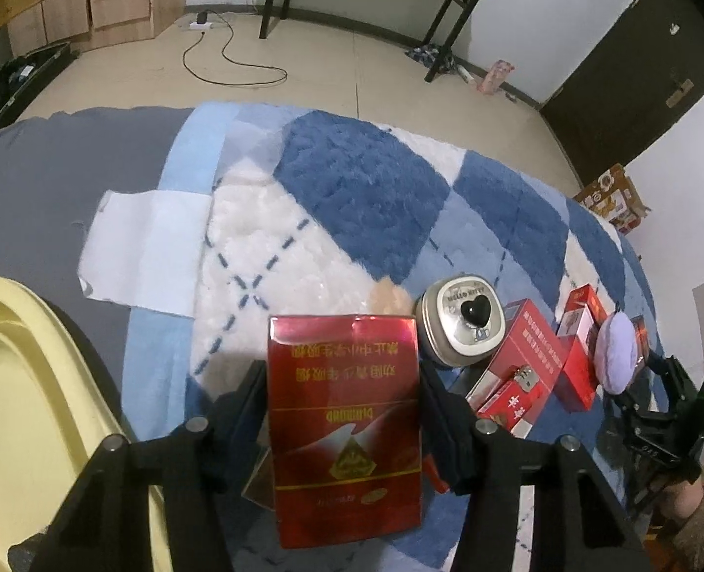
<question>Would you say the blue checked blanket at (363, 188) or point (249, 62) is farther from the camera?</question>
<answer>That's point (249, 62).</answer>
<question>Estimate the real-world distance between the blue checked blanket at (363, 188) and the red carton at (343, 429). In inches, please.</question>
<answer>Approximately 5.6 in.</answer>
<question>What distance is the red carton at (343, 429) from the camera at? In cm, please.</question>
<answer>Approximately 9.5 cm.</answer>
